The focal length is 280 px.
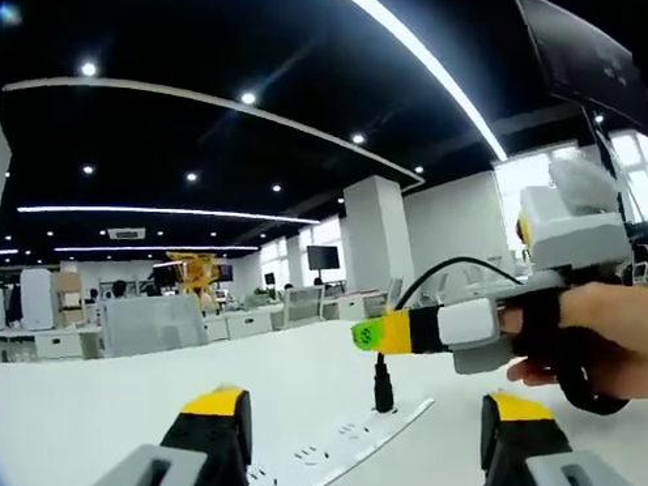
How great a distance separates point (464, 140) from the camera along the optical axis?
3698 millimetres

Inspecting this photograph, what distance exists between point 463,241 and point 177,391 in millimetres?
5179

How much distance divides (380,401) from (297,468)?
0.321 feet

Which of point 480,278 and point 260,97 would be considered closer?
point 480,278

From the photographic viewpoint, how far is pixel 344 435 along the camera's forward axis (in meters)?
0.18

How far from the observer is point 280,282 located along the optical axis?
6.18 m

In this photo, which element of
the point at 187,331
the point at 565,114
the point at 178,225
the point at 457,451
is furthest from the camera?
the point at 178,225

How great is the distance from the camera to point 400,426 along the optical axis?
0.593 ft

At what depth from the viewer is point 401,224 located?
4509mm

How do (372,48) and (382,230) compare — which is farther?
(382,230)

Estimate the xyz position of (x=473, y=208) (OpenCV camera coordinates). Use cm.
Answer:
(273.5, -68.4, 454.4)

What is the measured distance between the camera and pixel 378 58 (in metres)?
2.25

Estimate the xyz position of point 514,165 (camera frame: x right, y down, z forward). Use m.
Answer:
(3.248, -1.442, 3.851)

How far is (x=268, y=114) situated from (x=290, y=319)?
2.09 metres

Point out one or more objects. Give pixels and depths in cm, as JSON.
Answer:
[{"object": "long white power strip", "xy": [314, 448], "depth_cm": 16.7}]

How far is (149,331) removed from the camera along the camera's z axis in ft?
3.17

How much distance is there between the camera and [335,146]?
3.88 meters

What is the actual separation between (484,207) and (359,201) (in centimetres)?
228.8
